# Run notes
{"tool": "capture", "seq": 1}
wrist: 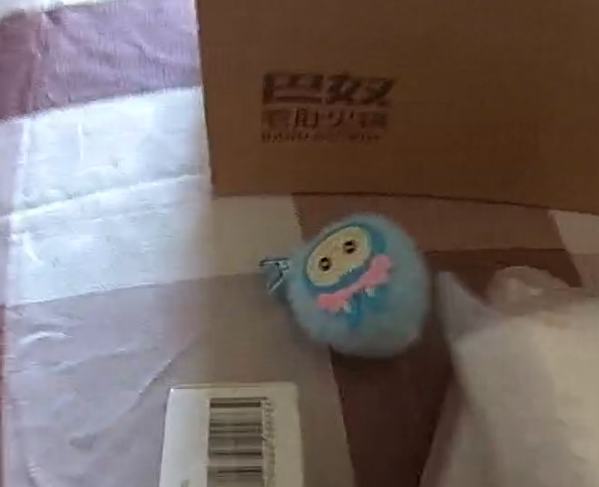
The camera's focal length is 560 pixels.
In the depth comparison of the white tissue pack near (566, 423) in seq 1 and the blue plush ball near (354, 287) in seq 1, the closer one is the white tissue pack.
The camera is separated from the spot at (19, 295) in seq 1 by 0.168 meters.
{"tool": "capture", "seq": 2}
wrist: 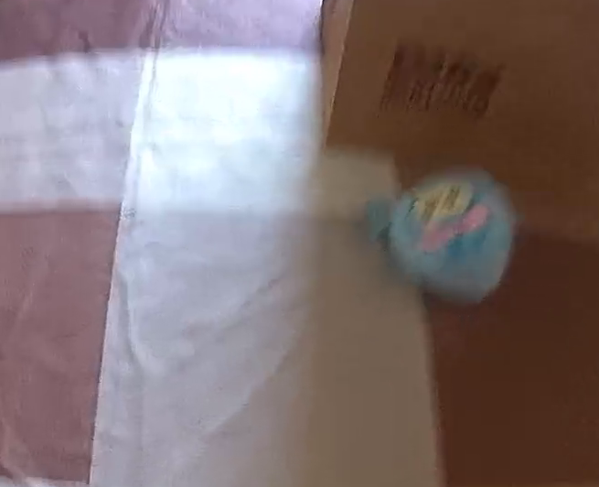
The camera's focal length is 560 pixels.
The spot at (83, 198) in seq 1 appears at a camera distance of 0.194 meters.
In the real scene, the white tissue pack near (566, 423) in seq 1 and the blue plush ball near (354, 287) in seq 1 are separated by 0.074 meters, point to point.
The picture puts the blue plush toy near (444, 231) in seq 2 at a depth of 0.188 meters.
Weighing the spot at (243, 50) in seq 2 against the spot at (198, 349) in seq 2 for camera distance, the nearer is the spot at (198, 349) in seq 2.
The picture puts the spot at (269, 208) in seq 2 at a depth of 0.211 meters.
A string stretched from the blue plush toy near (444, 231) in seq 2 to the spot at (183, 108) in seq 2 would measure 0.120 meters.
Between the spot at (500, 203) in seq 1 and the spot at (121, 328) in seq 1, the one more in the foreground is the spot at (121, 328) in seq 1.
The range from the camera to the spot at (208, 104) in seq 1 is 0.169 meters.
